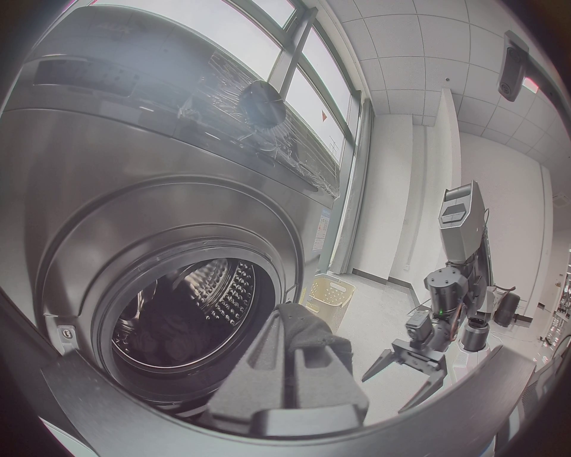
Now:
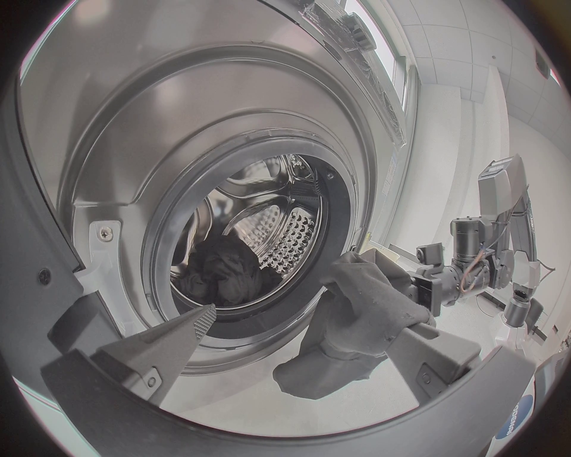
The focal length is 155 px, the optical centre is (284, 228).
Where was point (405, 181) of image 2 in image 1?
[362, 208]
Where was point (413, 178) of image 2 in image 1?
[369, 205]
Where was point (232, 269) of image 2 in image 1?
[177, 330]
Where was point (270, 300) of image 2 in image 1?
[215, 356]
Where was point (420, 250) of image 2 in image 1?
moved
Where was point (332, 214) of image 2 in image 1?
[261, 279]
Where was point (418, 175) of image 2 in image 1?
[374, 202]
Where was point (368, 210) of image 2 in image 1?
[299, 270]
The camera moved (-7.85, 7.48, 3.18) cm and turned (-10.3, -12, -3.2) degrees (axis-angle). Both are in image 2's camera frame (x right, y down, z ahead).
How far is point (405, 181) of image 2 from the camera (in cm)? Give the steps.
In image 1: (362, 208)
Lens distortion: too large to triangulate
Depth by eye ≈ 178.3 cm
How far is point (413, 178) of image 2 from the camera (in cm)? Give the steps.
In image 1: (369, 205)
Lens distortion: too large to triangulate
Depth by eye ≈ 169.7 cm
